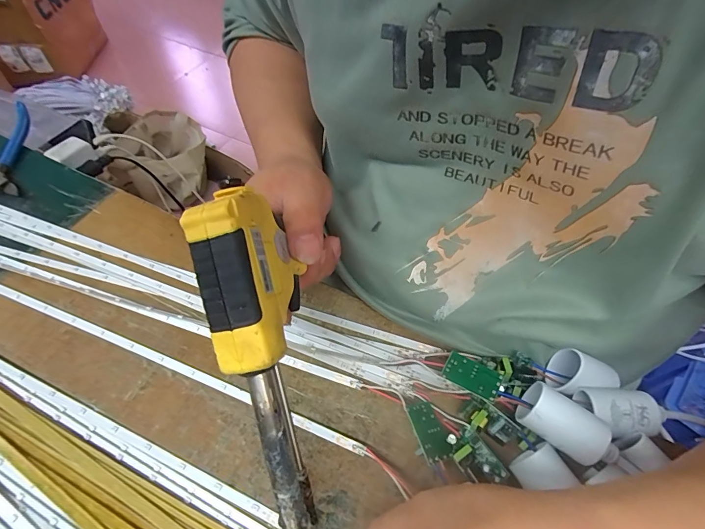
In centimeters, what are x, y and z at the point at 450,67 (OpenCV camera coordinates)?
(5.3, -10.6, 20.7)

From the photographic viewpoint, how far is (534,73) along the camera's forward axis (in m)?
0.186

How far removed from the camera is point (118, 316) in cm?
29.3

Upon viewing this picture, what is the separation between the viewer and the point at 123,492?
22.0 centimetres

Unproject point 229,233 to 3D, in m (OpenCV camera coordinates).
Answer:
(-0.055, -0.014, 0.177)

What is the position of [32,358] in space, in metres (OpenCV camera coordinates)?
(-0.219, 0.065, 0.273)

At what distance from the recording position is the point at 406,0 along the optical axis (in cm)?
19.9

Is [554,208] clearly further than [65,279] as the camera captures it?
No

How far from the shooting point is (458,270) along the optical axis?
0.257 m

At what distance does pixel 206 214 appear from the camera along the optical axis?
0.582 ft

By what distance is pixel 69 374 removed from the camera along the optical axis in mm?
267

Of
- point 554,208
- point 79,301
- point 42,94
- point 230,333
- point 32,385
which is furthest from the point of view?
point 42,94

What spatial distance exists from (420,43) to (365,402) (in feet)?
0.716

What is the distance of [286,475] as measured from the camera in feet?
0.622

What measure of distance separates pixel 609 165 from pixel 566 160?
2.0cm

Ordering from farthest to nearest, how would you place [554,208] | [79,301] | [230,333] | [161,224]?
1. [161,224]
2. [79,301]
3. [554,208]
4. [230,333]

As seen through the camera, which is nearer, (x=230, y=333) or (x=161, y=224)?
(x=230, y=333)

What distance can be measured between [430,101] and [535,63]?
59 millimetres

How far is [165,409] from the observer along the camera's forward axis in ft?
0.829

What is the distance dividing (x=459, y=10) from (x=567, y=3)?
46 millimetres

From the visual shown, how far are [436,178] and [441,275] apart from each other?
6.6 centimetres

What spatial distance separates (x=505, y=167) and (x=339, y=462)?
0.673 feet

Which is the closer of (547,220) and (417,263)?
(547,220)
